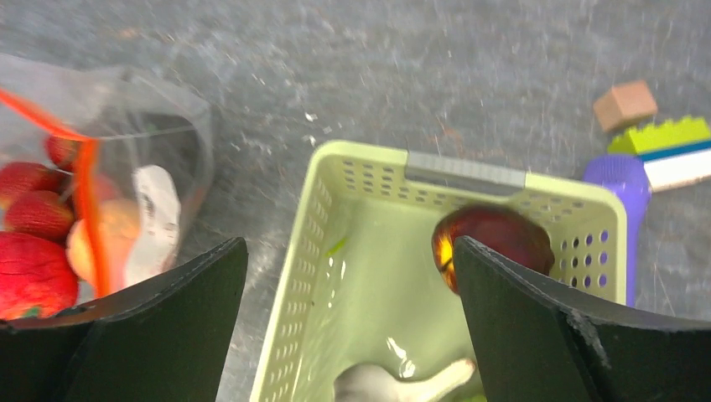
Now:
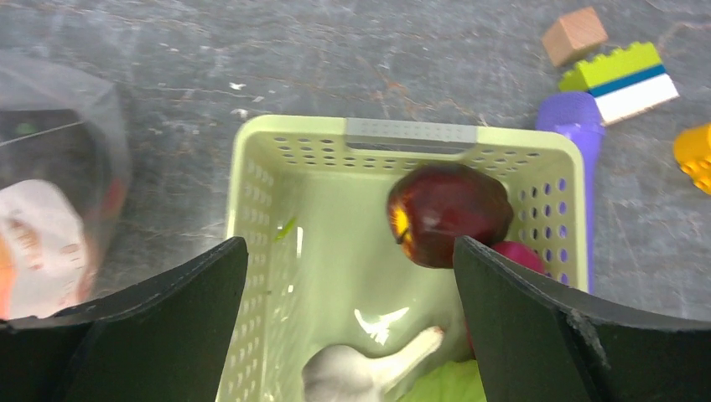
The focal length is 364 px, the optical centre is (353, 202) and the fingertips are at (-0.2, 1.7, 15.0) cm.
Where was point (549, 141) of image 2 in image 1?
[594, 193]
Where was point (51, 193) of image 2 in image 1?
[166, 179]
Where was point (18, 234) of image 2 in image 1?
[144, 204]
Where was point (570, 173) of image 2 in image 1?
[613, 226]
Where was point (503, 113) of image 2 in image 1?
[550, 167]
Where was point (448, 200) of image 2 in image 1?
[492, 236]
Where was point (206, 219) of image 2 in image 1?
[266, 228]
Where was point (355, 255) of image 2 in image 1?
[396, 280]
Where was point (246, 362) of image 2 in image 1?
[280, 364]
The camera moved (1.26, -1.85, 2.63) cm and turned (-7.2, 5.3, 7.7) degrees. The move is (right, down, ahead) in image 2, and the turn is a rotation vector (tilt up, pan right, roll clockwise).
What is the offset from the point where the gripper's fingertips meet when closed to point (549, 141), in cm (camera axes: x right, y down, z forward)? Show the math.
In image 1: (594, 193)
Lens distortion: small
Corrected for the turn = (594, 193) rotated by (7.2, -5.3, -7.7) degrees = (545, 120)
Parallax in y = 120 - 141 = -21 px
Pixels from centre = 120 - 202 = -82 px
Depth = (focal length × move down - pixels from centre × move ahead) / parallax = (364 × (-1.85) - (-82) × 2.63) / (-21) = (-673.4 - (-215.66)) / (-21) = -457.74 / (-21) = 21.8 cm
Right of the camera = (x - centre x) × depth / focal length = (549 - 353) × 21.8 / 364 = 11.7 cm
Down from the camera = (y - centre y) × depth / focal length = (141 - 202) × 21.8 / 364 = -3.7 cm
Offset = (right, down, depth) - fingertips = (11.7, -3.7, 21.8) - (-0.2, 1.7, 15.0) = (11.9, -5.4, 6.8) cm
Between the fingers? no
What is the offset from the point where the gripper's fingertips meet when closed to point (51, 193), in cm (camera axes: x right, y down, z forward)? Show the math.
In image 1: (166, 179)
Lens distortion: small
Corrected for the turn = (166, 179) rotated by (7.2, -5.3, -7.7) degrees = (114, 160)
Parallax in x = 114 - 51 = 63 px
Pixels from centre = 114 - 353 = -239 px
Depth = (focal length × move right - pixels from centre × move ahead) / parallax = (364 × 1.26 - (-239) × 2.63) / 63 = (458.64 - (-628.57)) / 63 = 1087.21 / 63 = 17.3 cm
Right of the camera ≈ -14.6 cm
Down from the camera ≈ -0.4 cm
Offset = (right, down, depth) - fingertips = (-14.6, -0.4, 17.3) - (-0.2, 1.7, 15.0) = (-14.4, -2.1, 2.3) cm
Between the fingers? no
